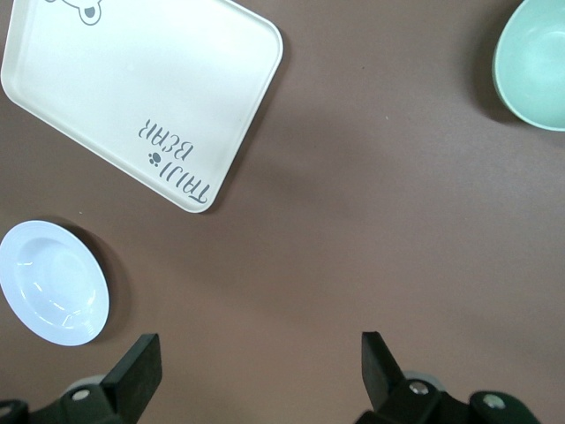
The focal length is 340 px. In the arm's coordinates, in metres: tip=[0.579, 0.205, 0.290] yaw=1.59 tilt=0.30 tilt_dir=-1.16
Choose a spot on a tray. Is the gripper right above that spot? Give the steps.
Tray: pixel (141, 87)
Where the gripper would land: (336, 209)
Error right in the picture ≈ -0.269 m
Error up in the picture ≈ 0.159 m
Picture right, in the arm's axes = (cos(yaw), sin(yaw)) = (cos(1.59), sin(1.59)) = (-0.019, 1.000)
Picture up, in the arm's axes = (-sin(yaw), cos(yaw)) = (-1.000, -0.019)
Move = error right × picture right + error up × picture up = -0.269 × (-0.019, 1.000) + 0.159 × (-1.000, -0.019) = (-0.154, -0.272) m
Target = tip + move = (0.579, 0.205) + (-0.154, -0.272) = (0.425, -0.067) m
Distance to move = √((-0.154)² + (-0.272)²) = 0.313 m
Lined up (within 0.02 m)? 0.313 ≥ 0.02, so no
